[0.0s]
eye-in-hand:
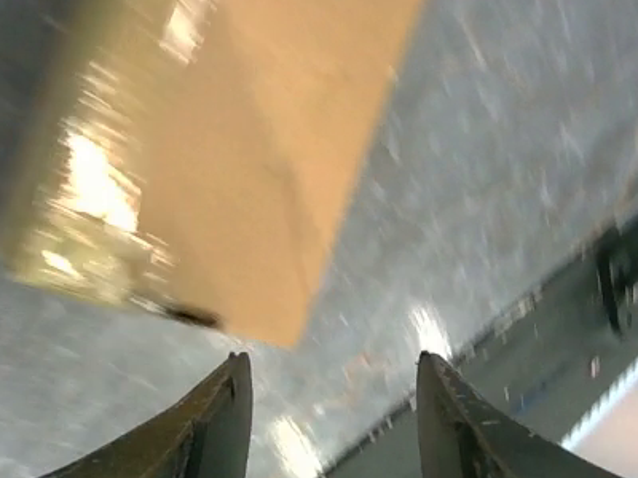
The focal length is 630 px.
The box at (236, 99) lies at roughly 0.189 m from the camera.
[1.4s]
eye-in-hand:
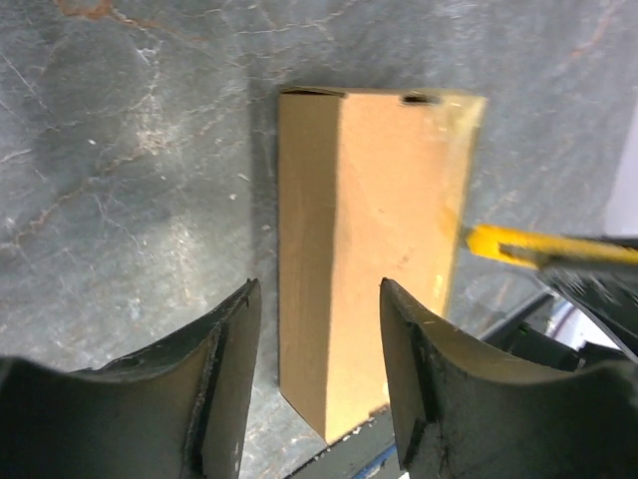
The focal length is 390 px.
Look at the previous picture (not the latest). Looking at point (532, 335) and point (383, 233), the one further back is point (532, 335).
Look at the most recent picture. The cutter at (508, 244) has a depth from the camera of 0.210 m.
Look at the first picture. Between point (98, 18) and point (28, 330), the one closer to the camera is point (98, 18).
